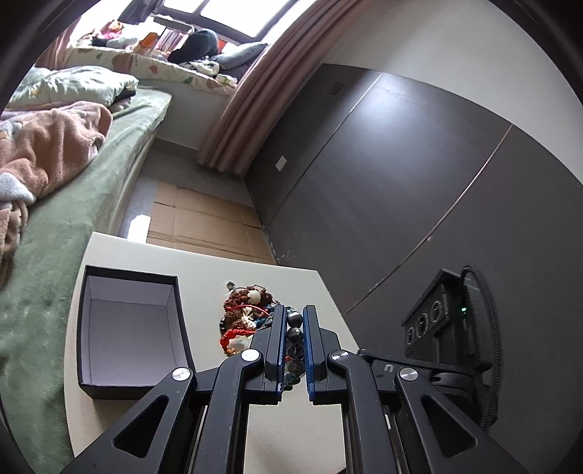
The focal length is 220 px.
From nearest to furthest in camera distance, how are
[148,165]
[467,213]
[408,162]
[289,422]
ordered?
[289,422], [467,213], [408,162], [148,165]

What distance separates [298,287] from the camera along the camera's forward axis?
410mm

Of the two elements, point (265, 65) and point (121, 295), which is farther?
point (265, 65)

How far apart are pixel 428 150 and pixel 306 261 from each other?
70.8cm

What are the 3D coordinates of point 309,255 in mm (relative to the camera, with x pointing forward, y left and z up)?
(1023, -74, -10)

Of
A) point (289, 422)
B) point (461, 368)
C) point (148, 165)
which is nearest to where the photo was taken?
point (461, 368)

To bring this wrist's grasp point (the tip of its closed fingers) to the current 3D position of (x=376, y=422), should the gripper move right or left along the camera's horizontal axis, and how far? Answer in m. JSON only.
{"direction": "right", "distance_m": 0.023}

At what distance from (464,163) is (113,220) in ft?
3.47

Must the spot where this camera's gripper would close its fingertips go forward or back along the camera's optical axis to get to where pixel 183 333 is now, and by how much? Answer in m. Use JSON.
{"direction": "forward", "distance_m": 0.044}

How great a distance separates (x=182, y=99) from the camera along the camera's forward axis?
3.702 feet

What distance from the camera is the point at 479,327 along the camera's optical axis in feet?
0.38

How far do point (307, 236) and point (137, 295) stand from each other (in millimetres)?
897

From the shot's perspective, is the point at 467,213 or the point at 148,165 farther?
the point at 148,165

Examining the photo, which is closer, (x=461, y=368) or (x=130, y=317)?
(x=461, y=368)

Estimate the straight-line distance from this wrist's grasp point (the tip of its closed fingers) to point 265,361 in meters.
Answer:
0.05

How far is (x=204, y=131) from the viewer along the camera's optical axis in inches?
54.28

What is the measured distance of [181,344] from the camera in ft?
0.57

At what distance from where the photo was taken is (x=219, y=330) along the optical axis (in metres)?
0.26

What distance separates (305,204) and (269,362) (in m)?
1.07

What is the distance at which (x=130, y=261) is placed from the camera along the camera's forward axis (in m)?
0.24

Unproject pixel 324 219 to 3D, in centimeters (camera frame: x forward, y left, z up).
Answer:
(98.6, -14.0, 15.2)

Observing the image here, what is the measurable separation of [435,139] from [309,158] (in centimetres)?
69.3

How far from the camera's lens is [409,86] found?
0.70 m

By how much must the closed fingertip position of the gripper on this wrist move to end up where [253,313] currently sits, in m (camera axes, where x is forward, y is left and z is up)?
(0.155, 0.053, -0.044)

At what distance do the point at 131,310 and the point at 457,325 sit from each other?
0.31 meters

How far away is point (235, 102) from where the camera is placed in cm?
118.3

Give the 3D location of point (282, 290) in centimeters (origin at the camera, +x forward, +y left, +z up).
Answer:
(38.1, 1.8, -6.4)
